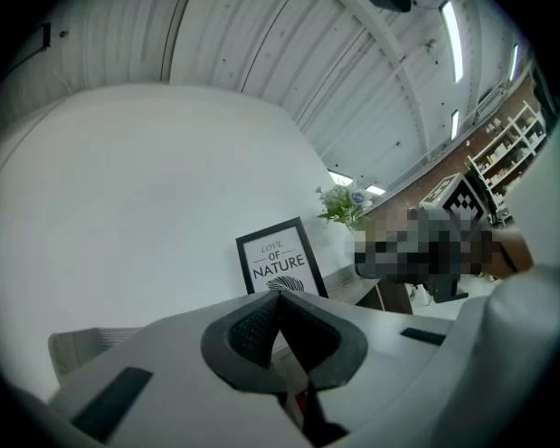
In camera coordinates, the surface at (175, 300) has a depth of 21.0 cm.
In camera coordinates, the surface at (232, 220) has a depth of 35.7 cm.
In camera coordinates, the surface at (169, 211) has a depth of 28.4 cm.
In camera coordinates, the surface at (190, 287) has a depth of 23.7 cm.
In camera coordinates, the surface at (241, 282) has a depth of 29.0 cm.
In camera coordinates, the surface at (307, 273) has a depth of 25.8 cm.
